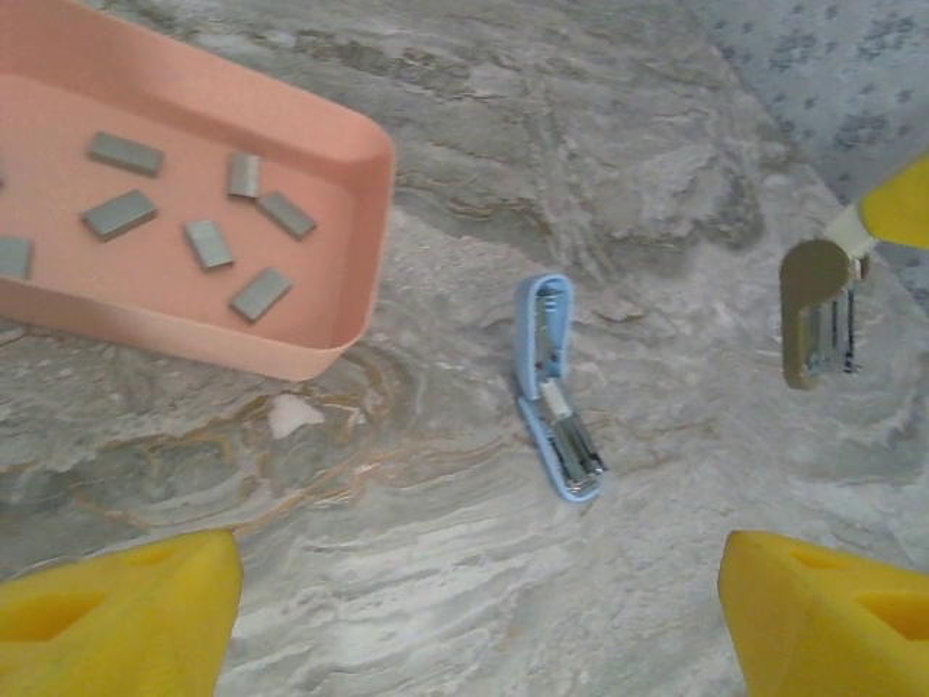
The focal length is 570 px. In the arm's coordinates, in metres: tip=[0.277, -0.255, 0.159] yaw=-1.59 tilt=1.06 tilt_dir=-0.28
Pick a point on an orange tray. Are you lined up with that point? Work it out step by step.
Orange tray: pixel (82, 71)
Going straight down, the gripper lands at: (311, 637)
Offset right in the image ≈ -0.139 m
Offset up in the image ≈ 0.217 m
Image right, in the arm's axes = (cos(yaw), sin(yaw)) = (cos(-1.59), sin(-1.59)) = (-0.019, -1.000)
Image up, in the arm's axes = (-sin(yaw), cos(yaw)) = (1.000, -0.019)
Move = offset right · image right + offset up · image up = -0.139 · (-0.019, -1.000) + 0.217 · (1.000, -0.019) = (0.220, 0.135) m
New position = tip + move = (0.277, -0.255) + (0.220, 0.135) = (0.497, -0.120) m
Distance to move = √(0.220² + 0.135²) = 0.258 m
Lined up (within 0.02 m)? 0.258 ≥ 0.02, so no
